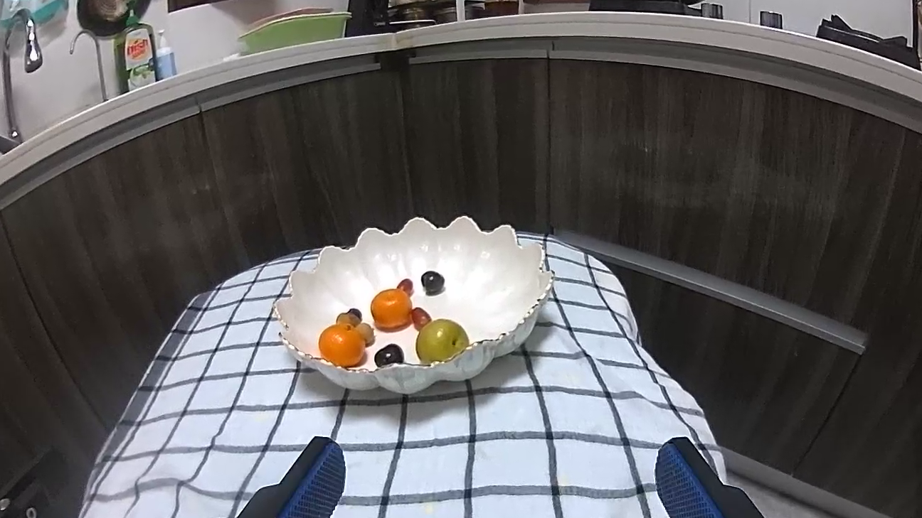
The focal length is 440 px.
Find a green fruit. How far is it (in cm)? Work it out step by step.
Pixel: (440, 341)
Edge pixels: (416, 352), (462, 328)
Size in the image = √((462 − 416)² + (352 − 328)²) = 52 px
Physical size ≈ 4.7 cm
Depth = focal length × physical size ÷ size in the image = 440 × 4.7 ÷ 52 = 39.8 cm
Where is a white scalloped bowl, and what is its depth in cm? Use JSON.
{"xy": [499, 283], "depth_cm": 50.7}
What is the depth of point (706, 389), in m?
0.734
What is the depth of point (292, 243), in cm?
80.3
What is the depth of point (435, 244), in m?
0.547
